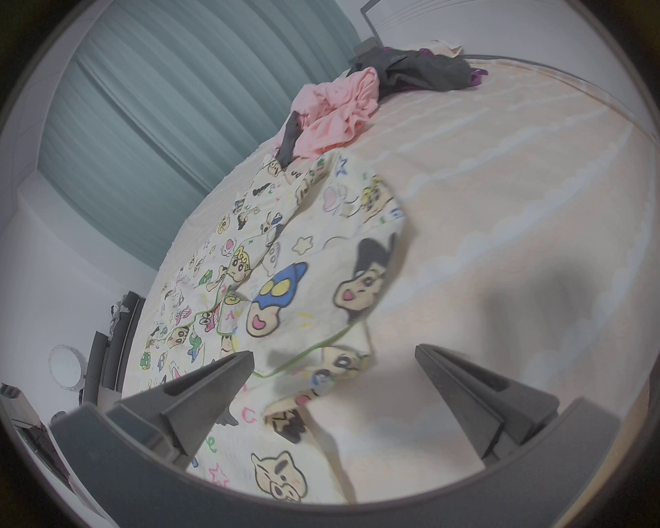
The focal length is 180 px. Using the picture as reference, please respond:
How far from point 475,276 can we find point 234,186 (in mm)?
755

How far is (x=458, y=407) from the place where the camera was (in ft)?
0.158

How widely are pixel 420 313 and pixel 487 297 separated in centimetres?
3.9

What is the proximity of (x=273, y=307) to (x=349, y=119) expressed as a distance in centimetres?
31.8

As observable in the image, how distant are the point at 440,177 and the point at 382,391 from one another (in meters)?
0.168

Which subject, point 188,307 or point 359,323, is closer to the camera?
point 359,323

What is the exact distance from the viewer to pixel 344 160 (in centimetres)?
16.5

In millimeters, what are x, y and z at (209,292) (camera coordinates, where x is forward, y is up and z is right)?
(228, -41, -175)

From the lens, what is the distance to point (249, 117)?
103.9 cm

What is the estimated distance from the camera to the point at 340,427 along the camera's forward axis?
3.05 inches

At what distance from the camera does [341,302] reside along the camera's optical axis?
9.8 centimetres

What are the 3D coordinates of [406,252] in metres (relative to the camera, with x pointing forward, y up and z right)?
(0.116, 0.008, 0.053)

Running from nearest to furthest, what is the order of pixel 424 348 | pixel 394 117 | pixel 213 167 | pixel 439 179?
pixel 424 348 < pixel 439 179 < pixel 394 117 < pixel 213 167

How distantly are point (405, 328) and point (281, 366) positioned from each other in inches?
2.98

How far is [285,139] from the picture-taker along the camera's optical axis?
0.346 meters

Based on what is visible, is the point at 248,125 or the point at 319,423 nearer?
the point at 319,423

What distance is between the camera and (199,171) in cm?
123.0

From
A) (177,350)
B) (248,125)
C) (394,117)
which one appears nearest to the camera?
(177,350)

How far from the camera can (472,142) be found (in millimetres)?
130

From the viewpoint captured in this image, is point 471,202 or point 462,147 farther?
point 462,147

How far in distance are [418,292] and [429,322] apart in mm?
19

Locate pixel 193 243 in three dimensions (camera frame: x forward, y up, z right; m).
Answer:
(0.519, 0.072, -0.474)

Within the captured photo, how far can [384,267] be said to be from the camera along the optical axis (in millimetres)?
101
